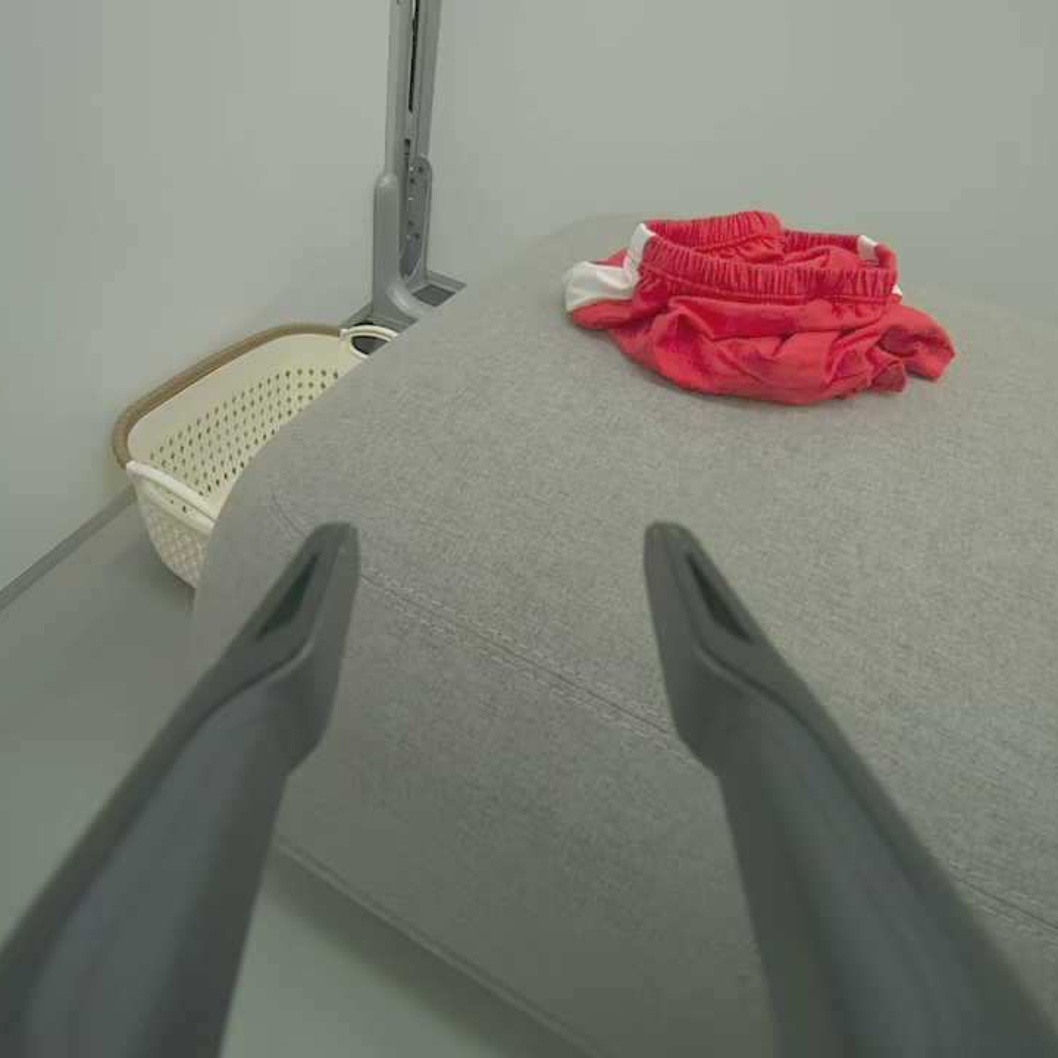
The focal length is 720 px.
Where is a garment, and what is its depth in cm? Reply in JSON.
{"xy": [756, 310], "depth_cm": 35.8}
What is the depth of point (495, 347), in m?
0.40
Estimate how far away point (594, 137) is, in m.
0.90
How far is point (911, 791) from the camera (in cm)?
24.3
